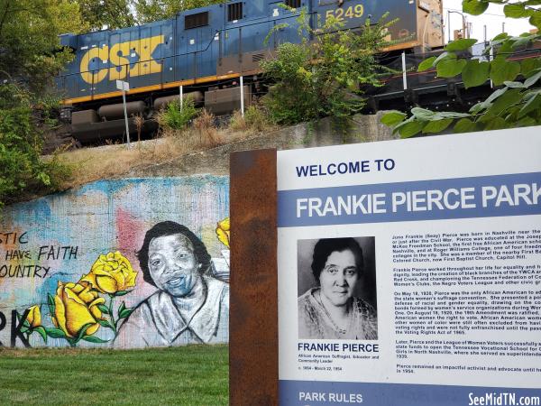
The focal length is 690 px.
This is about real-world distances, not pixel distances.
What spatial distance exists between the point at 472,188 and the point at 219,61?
17553 millimetres

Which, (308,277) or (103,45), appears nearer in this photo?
(308,277)

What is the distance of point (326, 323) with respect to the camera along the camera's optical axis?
3205mm

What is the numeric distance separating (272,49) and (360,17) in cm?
254

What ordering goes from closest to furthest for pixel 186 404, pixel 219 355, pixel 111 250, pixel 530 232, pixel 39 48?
pixel 530 232 < pixel 186 404 < pixel 219 355 < pixel 111 250 < pixel 39 48

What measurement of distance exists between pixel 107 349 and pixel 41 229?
123 inches

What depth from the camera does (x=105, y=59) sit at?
22953mm

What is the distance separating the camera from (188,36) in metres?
21.7

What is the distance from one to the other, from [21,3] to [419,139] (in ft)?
49.9

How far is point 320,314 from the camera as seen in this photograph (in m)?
3.23

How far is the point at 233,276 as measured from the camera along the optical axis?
3393mm

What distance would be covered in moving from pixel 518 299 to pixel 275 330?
110cm

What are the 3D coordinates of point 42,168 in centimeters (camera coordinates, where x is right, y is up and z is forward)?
(-487, 74, 1481)

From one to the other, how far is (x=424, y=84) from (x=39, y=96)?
9.59 metres

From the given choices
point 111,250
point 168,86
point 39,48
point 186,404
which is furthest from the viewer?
point 168,86

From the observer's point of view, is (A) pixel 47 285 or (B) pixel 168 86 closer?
(A) pixel 47 285

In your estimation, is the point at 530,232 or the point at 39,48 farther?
the point at 39,48

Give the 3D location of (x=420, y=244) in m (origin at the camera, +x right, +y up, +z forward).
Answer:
(0.67, -0.18, 3.08)

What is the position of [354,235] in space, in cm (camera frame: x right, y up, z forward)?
(39, -15, 322)

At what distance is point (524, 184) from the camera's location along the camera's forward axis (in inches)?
118

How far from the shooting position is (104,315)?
13680 mm

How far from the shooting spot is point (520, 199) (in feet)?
9.82

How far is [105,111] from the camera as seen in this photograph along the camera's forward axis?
845 inches
